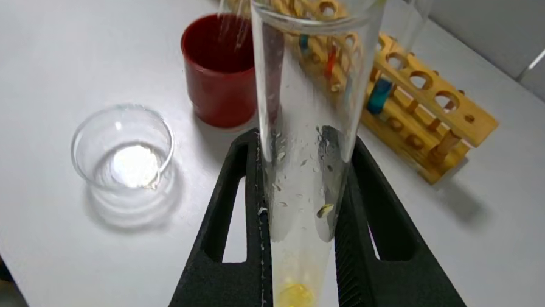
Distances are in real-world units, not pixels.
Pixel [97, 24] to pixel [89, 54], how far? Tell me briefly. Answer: Just about 50 mm.
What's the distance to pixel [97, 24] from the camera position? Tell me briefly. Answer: Roughly 474 mm.
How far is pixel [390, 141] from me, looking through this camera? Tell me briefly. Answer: Close to 424 mm.
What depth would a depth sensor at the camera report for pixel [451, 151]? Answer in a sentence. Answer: It's 420 mm away.
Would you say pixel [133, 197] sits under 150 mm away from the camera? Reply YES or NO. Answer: NO
